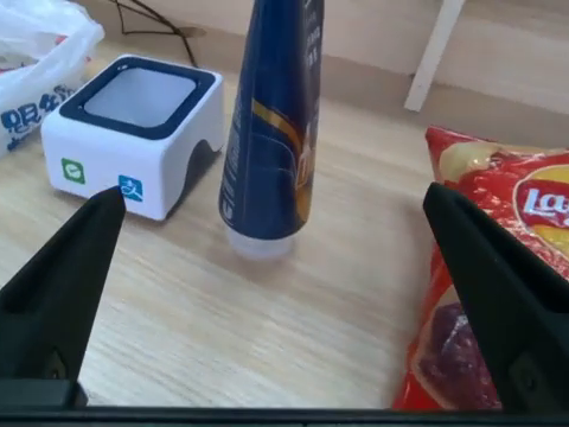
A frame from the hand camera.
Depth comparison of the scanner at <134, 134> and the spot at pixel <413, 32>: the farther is the spot at pixel <413, 32>.
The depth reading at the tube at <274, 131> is 18.7 centimetres.
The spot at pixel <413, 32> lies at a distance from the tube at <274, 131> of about 40.2 centimetres.
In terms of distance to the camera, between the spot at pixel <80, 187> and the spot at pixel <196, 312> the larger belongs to the spot at pixel <80, 187>.
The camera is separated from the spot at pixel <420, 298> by 25.4 centimetres.
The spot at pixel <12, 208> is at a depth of 27.1 centimetres.
